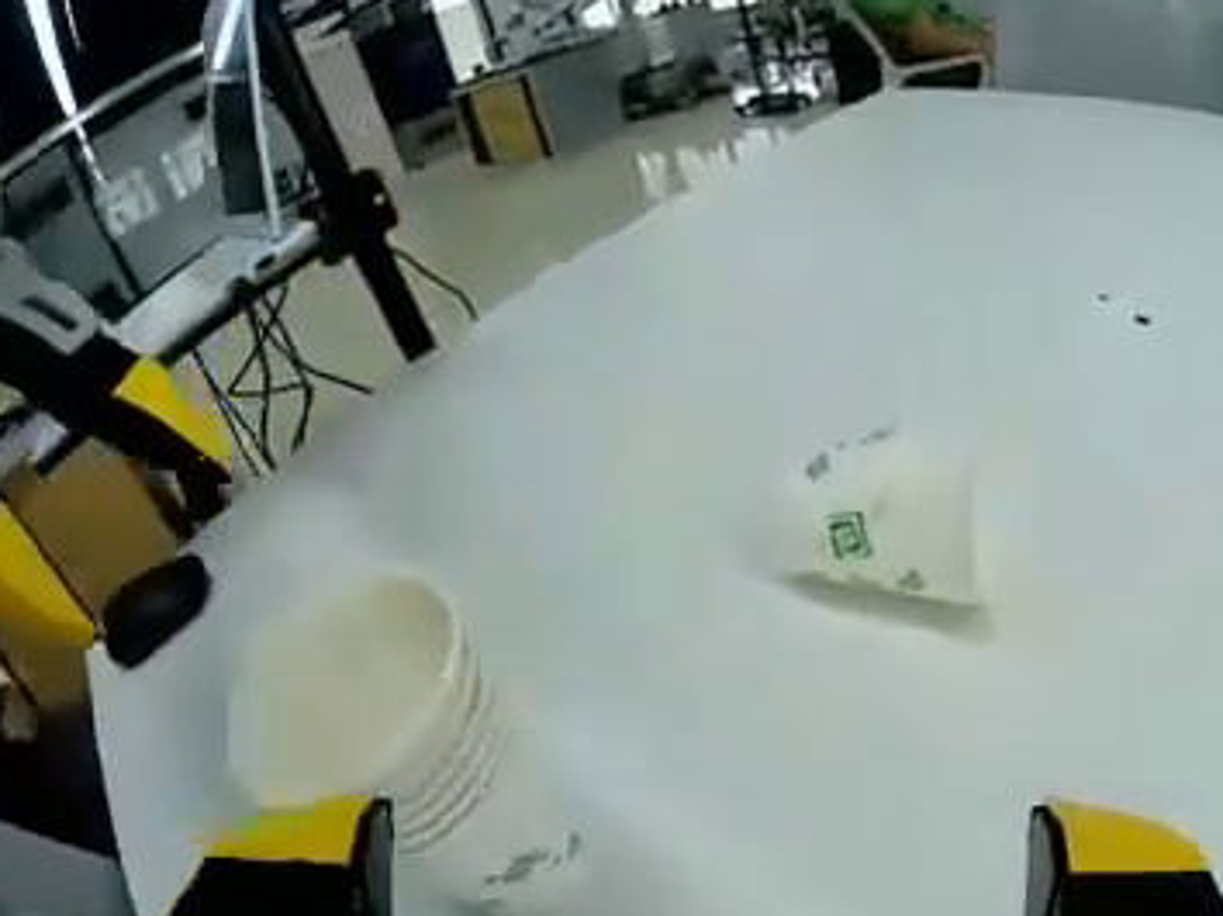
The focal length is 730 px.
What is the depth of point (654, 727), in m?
0.26
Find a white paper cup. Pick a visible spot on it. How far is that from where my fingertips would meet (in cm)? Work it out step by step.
Where the fingertips would meet: at (764, 747), depth ~ 12.8 cm
White paper cup: at (875, 513), depth ~ 24.7 cm
Forward = object depth - fingertip depth = 24.7 - 12.8 = 11.9 cm
Right of the fingertips ~ 4.9 cm
Down from the fingertips ~ -3.4 cm
Distance = sqrt(forward**2 + right**2 + down**2) = sqrt(11.9**2 + 4.9**2 + (-3.4)**2) = 13.3 cm
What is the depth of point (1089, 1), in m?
0.73
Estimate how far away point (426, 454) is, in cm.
46.0
